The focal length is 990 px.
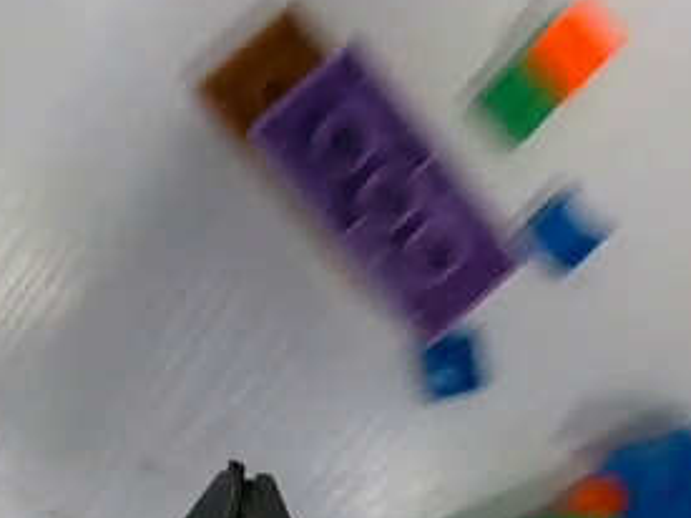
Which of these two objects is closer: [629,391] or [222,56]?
[222,56]

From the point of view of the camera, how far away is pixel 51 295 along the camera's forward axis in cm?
23.9

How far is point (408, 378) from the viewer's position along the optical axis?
0.259m

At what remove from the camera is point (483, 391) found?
0.264 m

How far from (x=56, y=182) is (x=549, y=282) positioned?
13.0 centimetres

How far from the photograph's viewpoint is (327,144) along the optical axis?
0.735ft

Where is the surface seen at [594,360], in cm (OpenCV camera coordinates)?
(6.7, 2.8, 27.1)

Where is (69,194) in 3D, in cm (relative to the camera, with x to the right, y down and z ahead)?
(-6.7, -1.5, 23.9)

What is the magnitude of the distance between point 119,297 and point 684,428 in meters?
0.151

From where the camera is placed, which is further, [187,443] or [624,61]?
[624,61]

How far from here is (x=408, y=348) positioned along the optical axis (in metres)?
0.259

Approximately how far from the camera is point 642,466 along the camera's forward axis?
249mm

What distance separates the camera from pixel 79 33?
0.786 ft

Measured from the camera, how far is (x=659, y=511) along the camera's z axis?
0.249m

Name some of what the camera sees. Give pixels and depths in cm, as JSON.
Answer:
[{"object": "purple brick", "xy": [385, 220], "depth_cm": 22.9}]

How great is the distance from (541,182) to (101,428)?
0.131 m

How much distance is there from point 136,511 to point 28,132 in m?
0.098

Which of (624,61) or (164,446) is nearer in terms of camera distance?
(164,446)
